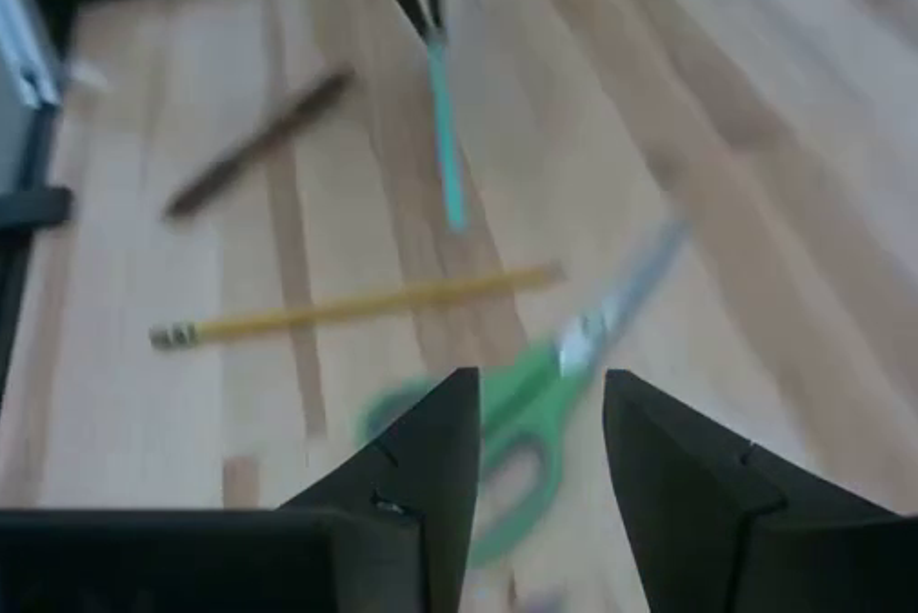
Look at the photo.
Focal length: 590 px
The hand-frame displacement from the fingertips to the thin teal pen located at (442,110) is 1 inch left, 1 inch up and 10 inches forward.
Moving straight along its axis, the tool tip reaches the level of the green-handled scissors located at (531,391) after 4 inches.
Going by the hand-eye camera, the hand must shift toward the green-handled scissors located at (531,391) down.
